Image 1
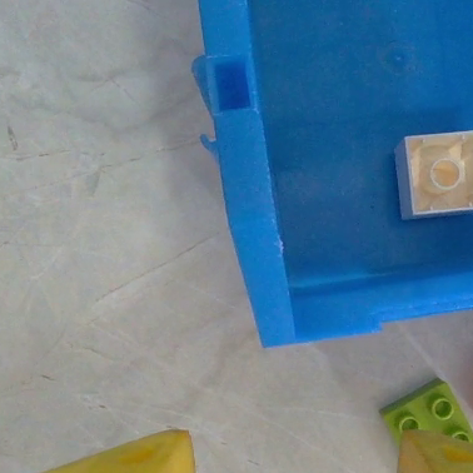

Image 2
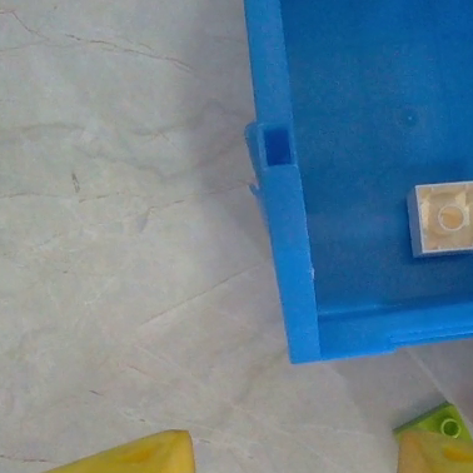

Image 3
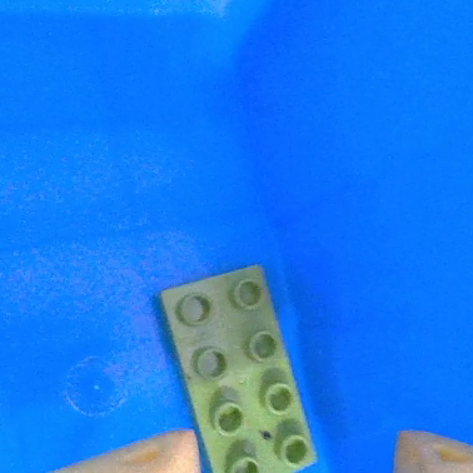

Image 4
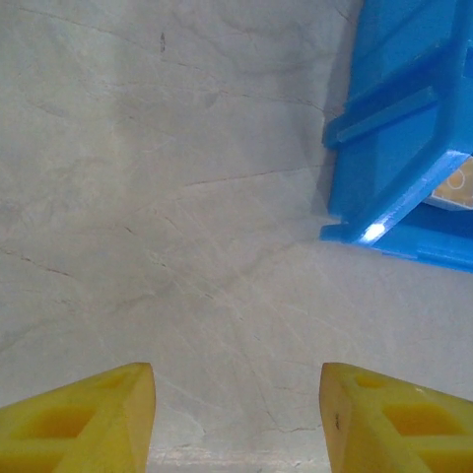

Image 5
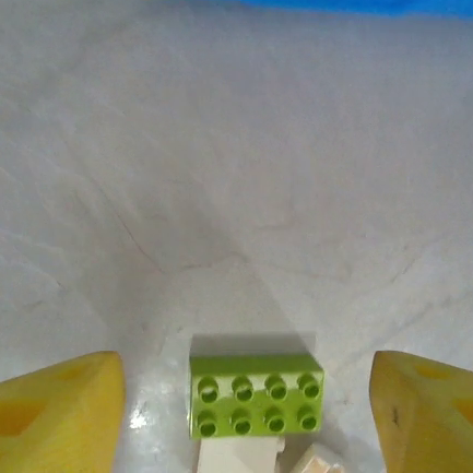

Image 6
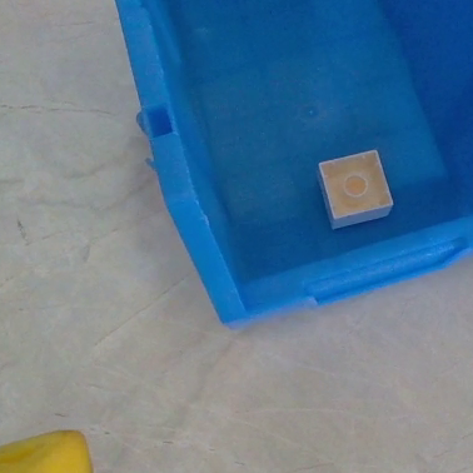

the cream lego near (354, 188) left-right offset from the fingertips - 3.2 centimetres to the right.
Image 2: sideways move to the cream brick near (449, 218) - 7.2 centimetres to the right.
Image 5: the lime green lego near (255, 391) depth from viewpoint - 19.8 centimetres.
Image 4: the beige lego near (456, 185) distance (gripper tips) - 20.6 centimetres.
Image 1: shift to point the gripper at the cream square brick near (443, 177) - 6.0 centimetres to the right / 2.0 centimetres up.
